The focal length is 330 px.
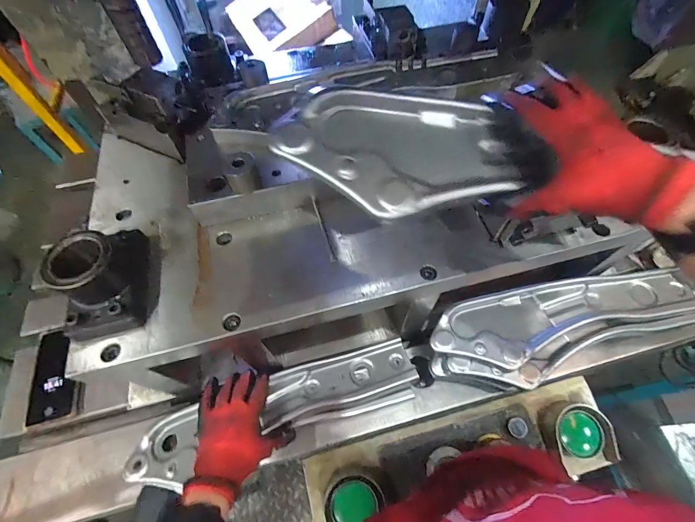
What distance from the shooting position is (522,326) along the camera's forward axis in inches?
21.01

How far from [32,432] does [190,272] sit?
404 millimetres

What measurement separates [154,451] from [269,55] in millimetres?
1099

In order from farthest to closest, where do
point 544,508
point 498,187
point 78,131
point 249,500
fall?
1. point 249,500
2. point 78,131
3. point 498,187
4. point 544,508

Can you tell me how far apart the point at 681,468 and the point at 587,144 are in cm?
157.5

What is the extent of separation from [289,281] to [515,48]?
525mm

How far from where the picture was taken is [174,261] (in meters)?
0.425

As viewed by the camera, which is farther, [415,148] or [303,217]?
[303,217]

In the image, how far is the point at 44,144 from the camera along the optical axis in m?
1.208

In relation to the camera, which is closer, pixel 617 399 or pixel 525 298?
pixel 525 298

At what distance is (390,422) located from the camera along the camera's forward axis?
54.3cm

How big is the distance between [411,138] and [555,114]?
11.8 cm

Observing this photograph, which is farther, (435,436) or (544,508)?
(435,436)

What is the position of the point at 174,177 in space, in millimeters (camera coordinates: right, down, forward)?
(-265, -128, 510)

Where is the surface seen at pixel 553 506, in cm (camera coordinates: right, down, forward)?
(13.3, 15.8, 21.4)

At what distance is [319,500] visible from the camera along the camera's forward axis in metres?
0.507

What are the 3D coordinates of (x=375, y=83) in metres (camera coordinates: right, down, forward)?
(0.042, -0.265, 0.498)

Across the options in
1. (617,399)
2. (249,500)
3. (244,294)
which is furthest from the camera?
(617,399)

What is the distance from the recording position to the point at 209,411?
445mm

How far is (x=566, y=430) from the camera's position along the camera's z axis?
569 mm

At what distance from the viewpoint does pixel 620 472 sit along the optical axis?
46.70 inches

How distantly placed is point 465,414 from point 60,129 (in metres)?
1.212

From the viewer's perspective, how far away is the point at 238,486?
390 mm
